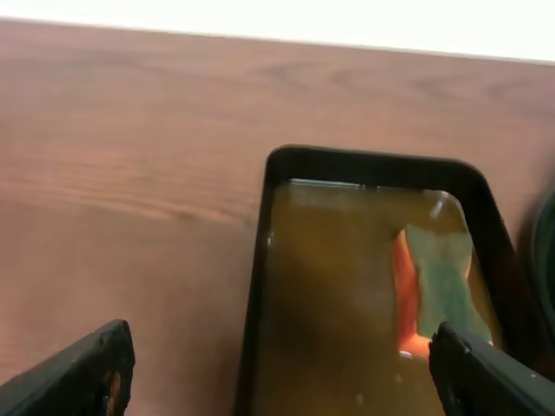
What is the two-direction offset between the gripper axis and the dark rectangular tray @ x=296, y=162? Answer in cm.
Move the gripper 1.2 cm right and 3.8 cm down.
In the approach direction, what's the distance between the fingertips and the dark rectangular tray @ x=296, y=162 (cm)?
Still 24.9 cm.
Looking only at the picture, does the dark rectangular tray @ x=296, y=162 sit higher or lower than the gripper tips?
The dark rectangular tray @ x=296, y=162 is higher in the picture.
